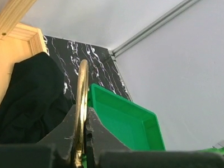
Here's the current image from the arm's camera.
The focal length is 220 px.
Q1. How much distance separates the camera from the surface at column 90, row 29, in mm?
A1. 795 mm or so.

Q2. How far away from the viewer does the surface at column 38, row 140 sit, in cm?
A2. Roughly 45.8 cm from the viewpoint.

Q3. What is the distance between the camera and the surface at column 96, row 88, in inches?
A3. 26.6 in.

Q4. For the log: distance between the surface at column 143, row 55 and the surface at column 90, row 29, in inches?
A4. Roughly 12.6 in.

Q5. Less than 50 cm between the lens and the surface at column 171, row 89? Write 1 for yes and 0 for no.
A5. 0

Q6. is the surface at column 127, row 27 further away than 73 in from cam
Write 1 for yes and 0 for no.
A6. 0

